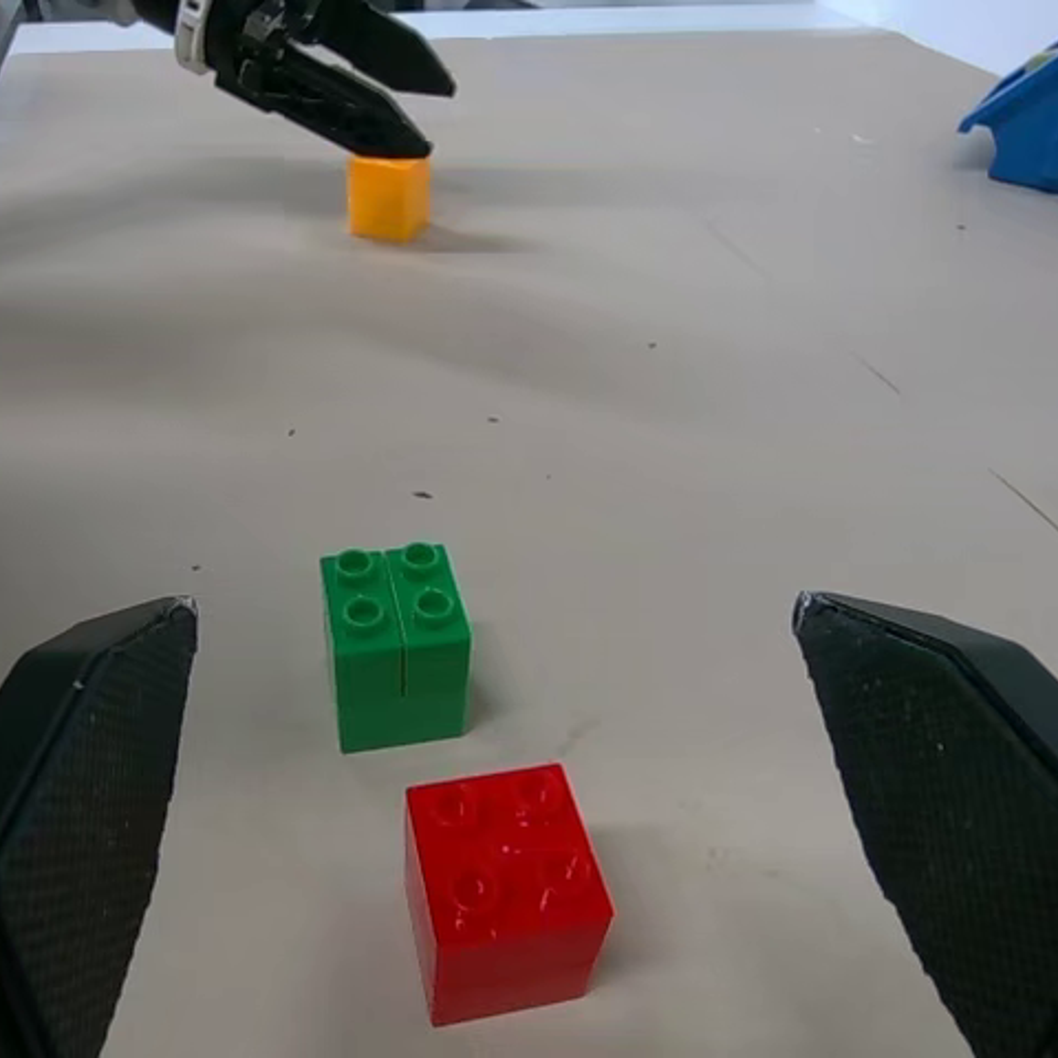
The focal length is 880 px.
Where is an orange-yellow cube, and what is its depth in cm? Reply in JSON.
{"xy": [386, 192], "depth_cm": 40.3}
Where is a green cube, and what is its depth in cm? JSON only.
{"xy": [395, 644], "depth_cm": 18.0}
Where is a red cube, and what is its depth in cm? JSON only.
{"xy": [503, 887], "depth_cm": 13.8}
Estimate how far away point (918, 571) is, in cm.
25.6
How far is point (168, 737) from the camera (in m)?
0.09
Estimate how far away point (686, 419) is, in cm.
31.1
